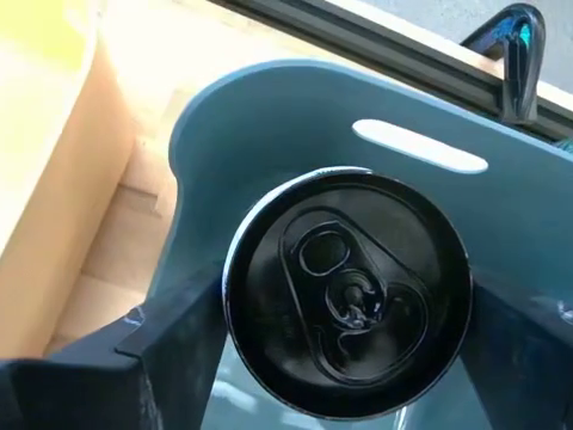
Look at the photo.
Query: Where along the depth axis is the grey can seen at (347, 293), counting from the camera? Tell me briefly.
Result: The camera is 3 inches from the grey can seen at (347, 293).
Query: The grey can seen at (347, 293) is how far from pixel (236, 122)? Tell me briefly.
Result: About 3 inches apart.
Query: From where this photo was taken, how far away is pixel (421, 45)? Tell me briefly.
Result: That's 10 inches.
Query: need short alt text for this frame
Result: A gripper holds a black drinks can with a ring-pull over a blue-grey plastic bin.
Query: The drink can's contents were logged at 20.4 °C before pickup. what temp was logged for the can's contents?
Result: The can's contents were logged at 20.4 °C.
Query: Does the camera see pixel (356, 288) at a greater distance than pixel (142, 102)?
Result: no
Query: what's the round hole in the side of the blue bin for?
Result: The hole isn't round, it's a long slot that looks like a handhold.
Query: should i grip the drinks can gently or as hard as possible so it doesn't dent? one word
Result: Gently
